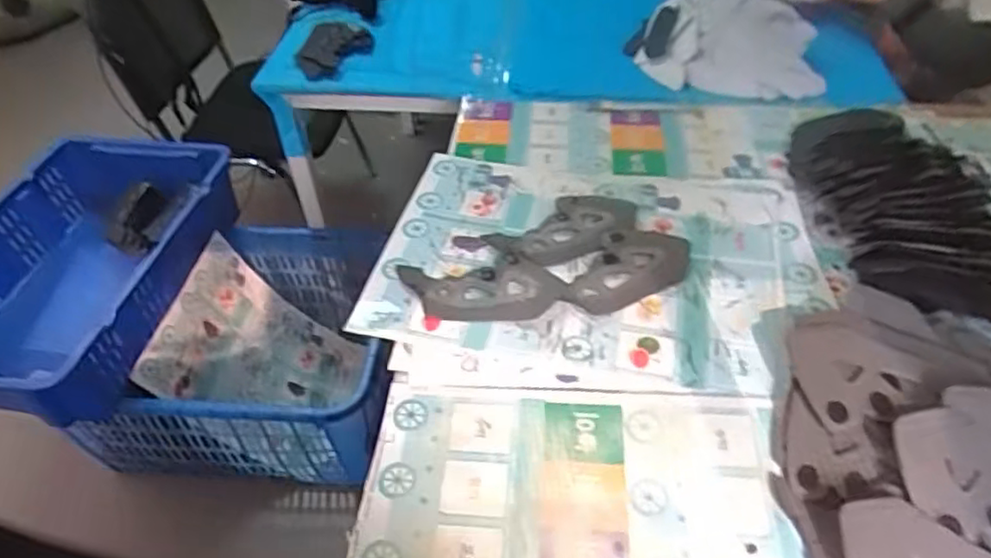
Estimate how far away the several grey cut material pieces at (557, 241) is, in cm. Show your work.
Edges: (396, 269), (691, 250)
Physical span: about 39.8 cm
Span in pixels = sqrt((691 - 396)^2 + (269 - 250)^2) = 296 px
Focal length: about 670 px
Distance from the camera = focal length * physical span / span in pixels = 670 * 39.8 / 296 = 90.1 cm
